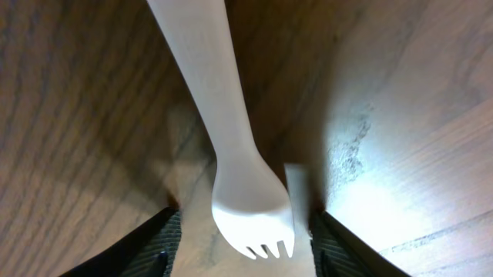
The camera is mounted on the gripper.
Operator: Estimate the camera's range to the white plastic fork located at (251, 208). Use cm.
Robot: The distance between the lens and the white plastic fork located at (251, 208) is 7.6 centimetres.
